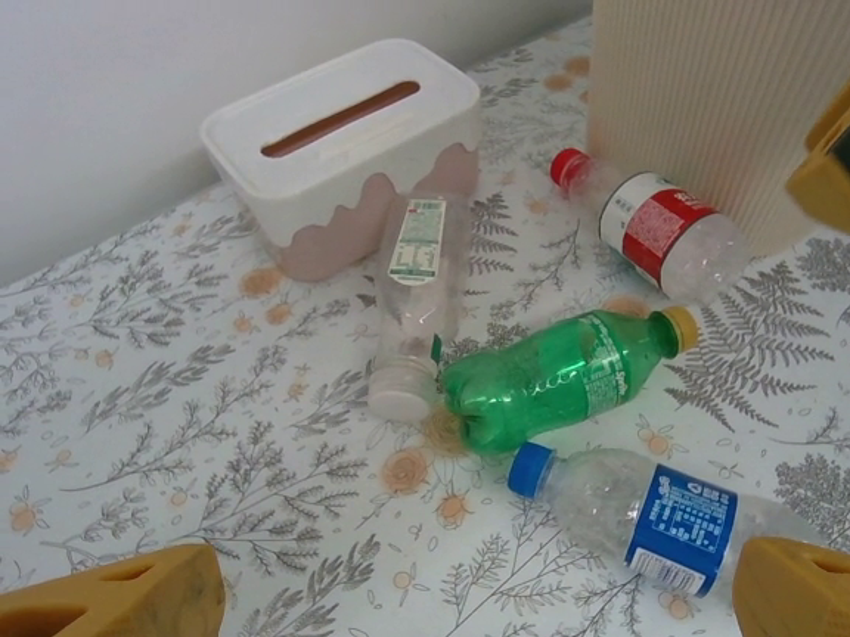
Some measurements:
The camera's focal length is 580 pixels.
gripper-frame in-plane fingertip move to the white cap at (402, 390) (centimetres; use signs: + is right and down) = (-4.3, 9.6)
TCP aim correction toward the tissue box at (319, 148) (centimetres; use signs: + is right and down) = (-10.8, -2.9)
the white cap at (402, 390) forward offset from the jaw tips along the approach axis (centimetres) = 23.4
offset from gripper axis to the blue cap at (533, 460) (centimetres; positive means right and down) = (3.3, 11.8)
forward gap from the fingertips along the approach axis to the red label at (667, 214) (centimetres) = 31.2
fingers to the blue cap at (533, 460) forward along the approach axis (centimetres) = 19.4
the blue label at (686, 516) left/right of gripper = right
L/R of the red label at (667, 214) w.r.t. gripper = right
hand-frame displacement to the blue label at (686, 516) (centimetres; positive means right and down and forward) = (10.3, 11.9, 15.1)
